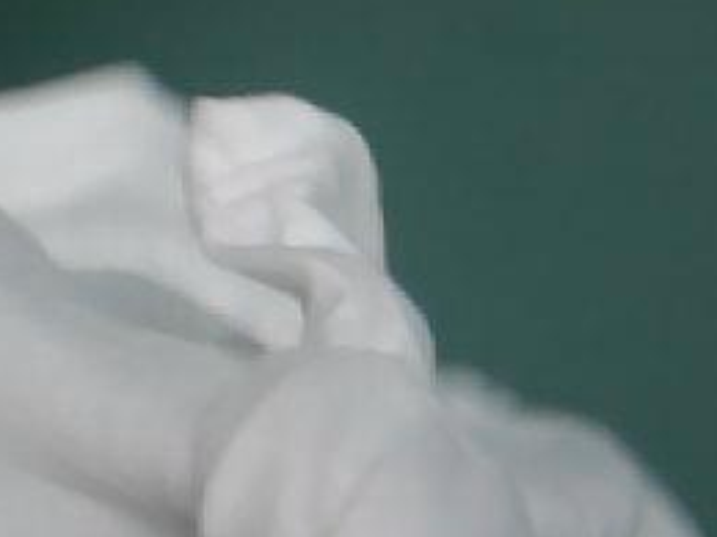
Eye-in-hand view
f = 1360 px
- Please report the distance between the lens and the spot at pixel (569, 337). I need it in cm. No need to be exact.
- 35 cm
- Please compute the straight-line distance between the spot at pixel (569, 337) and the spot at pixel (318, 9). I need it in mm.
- 108 mm
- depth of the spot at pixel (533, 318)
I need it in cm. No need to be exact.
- 35 cm
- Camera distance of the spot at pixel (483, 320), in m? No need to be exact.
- 0.35 m
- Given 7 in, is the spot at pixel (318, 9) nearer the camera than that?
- No
